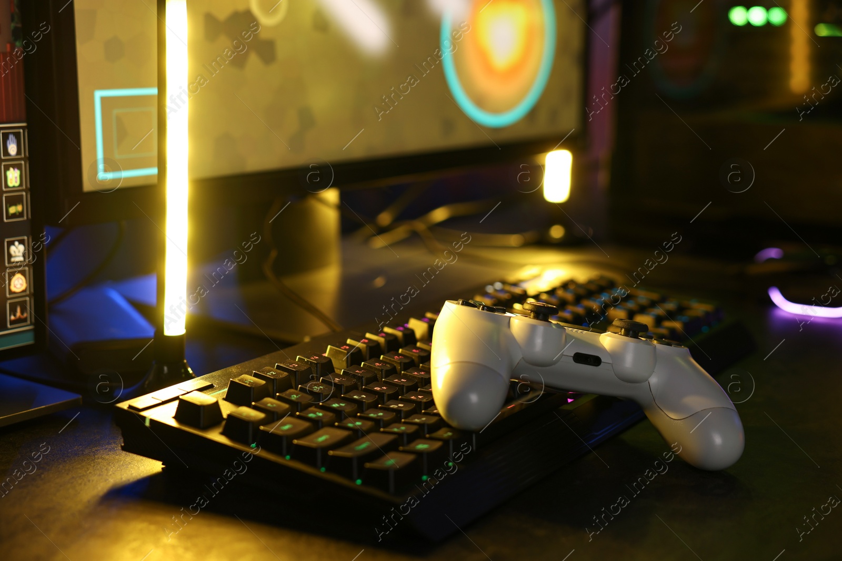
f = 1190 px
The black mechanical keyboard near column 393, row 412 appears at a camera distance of 23.5 inches.
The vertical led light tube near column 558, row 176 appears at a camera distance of 46.4 inches.
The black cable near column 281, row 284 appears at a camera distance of 34.2 inches.
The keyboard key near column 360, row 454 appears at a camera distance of 21.6 inches.
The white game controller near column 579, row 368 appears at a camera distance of 24.2 inches.
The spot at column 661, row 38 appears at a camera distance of 44.5 inches.
